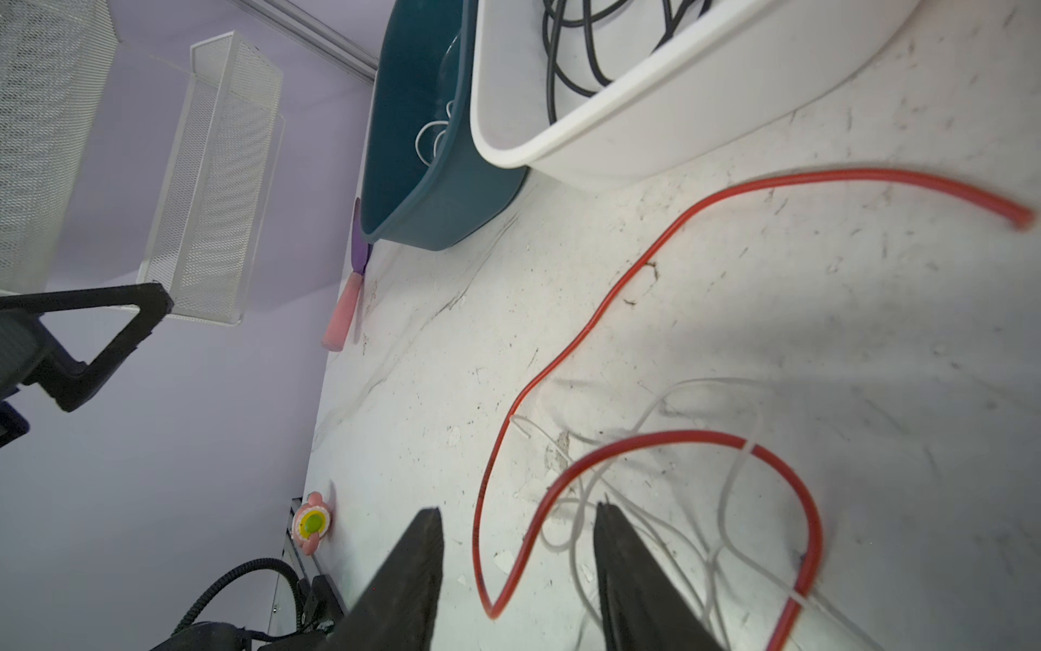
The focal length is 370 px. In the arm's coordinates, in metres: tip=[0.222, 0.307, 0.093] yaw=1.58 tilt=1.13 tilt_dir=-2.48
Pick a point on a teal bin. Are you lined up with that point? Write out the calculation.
Teal bin: pixel (424, 206)
Going straight down, the gripper lands at: (668, 498)
Gap right in the image ≈ -0.106 m
Gap up in the image ≈ 0.152 m
Image right, in the arm's axes = (cos(yaw), sin(yaw)) = (cos(1.58), sin(1.58)) = (-0.009, 1.000)
Image up, in the arm's axes = (-sin(yaw), cos(yaw)) = (-1.000, -0.009)
Move = gap right * image right + gap up * image up = -0.106 * (-0.009, 1.000) + 0.152 * (-1.000, -0.009) = (-0.151, -0.107) m
New position = tip + move = (0.222, 0.307) + (-0.151, -0.107) = (0.071, 0.200) m
Length of the move = sqrt((-0.151)^2 + (-0.107)^2) = 0.185 m
Lined up (within 0.02 m)? 0.185 >= 0.02, so no
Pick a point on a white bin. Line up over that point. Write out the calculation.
White bin: pixel (760, 55)
Going straight down, the gripper lands at: (668, 498)
Gap right in the image ≈ 0.069 m
Gap up in the image ≈ 0.109 m
Image right, in the arm's axes = (cos(yaw), sin(yaw)) = (cos(1.58), sin(1.58)) = (-0.009, 1.000)
Image up, in the arm's axes = (-sin(yaw), cos(yaw)) = (-1.000, -0.009)
Move = gap right * image right + gap up * image up = 0.069 * (-0.009, 1.000) + 0.109 * (-1.000, -0.009) = (-0.110, 0.068) m
New position = tip + move = (0.222, 0.307) + (-0.110, 0.068) = (0.112, 0.375) m
Length of the move = sqrt((-0.110)^2 + 0.068^2) = 0.129 m
Lined up before moving (within 0.02 m)? 0.129 >= 0.02, so no
